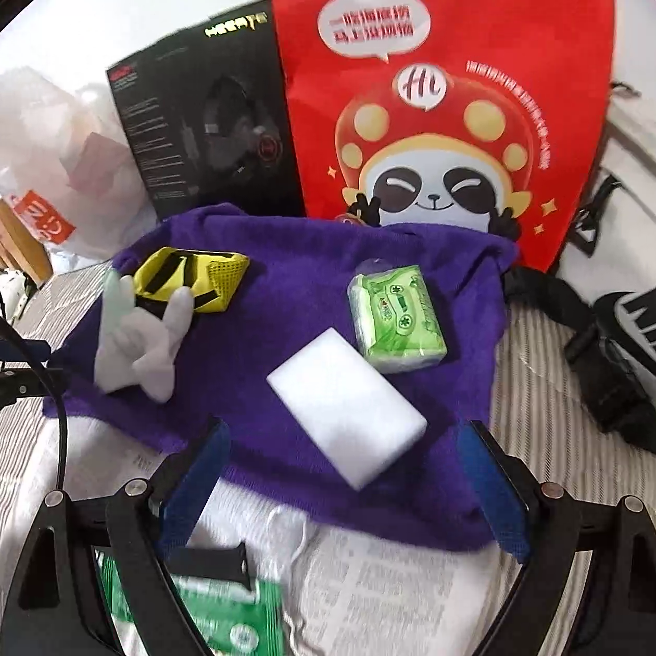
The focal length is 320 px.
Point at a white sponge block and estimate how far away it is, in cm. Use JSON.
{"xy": [348, 408], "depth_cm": 16.2}
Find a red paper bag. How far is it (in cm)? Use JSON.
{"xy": [455, 102], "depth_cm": 15.9}
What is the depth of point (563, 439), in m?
0.17
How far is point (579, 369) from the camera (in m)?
0.19
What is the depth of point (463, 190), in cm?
20.5
